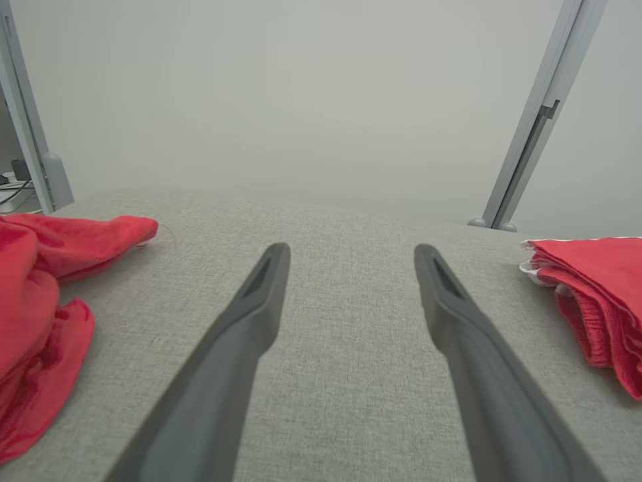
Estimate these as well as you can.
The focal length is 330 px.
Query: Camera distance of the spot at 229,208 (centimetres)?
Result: 39.3 centimetres
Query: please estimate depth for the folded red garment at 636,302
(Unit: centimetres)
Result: 19.9 centimetres
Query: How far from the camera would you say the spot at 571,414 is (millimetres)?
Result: 184 millimetres
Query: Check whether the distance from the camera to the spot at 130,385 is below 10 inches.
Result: yes
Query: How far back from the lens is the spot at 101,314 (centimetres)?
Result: 24.1 centimetres
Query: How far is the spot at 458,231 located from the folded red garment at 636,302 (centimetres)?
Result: 19.8 centimetres
